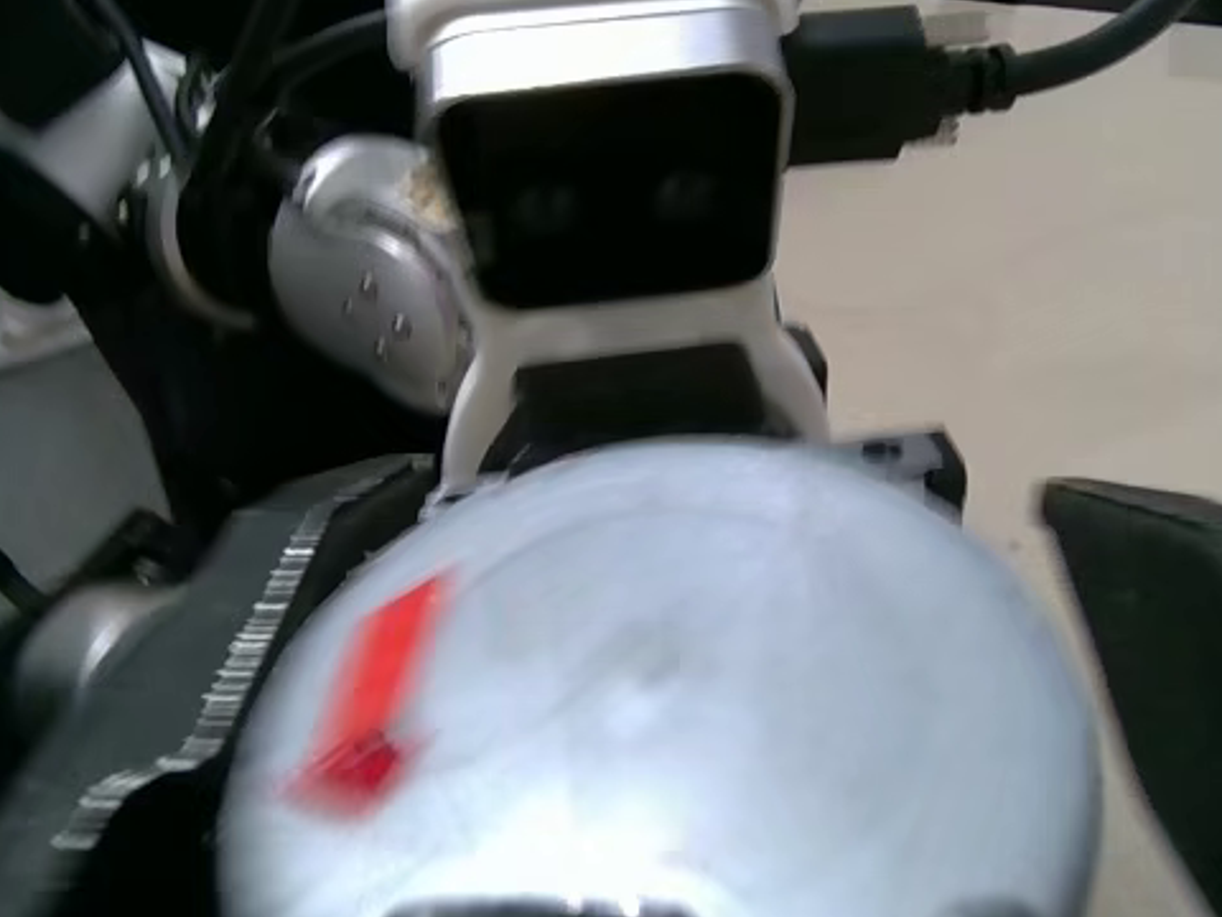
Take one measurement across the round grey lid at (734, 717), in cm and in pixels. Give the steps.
Real size: about 5.8 cm
Endpoints: (241, 740), (1088, 701)
Size in the image = sqrt((1088 - 241)^2 + (740 - 701)^2) = 848 px
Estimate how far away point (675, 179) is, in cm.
11.5
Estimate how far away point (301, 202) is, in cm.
24.0
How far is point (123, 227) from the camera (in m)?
0.28
